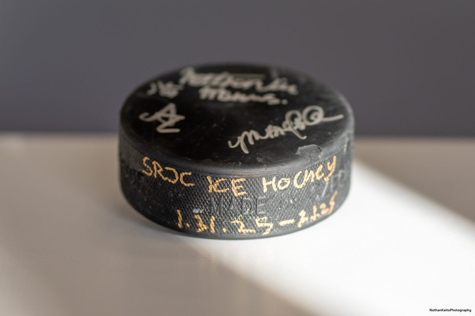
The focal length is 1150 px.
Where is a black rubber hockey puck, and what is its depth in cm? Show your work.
Position in the image: (235, 151)
Edges: (119, 149), (351, 151)
Size in the image = sqrt((351 - 119)**2 + (151 - 149)**2) = 232 px
True size ~ 7.6 cm
Depth = focal length * true size / size in the image = 1150 * 7.6 / 232 = 37.7 cm
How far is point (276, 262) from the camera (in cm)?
37.2
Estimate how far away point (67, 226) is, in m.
0.391
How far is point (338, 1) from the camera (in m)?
0.502
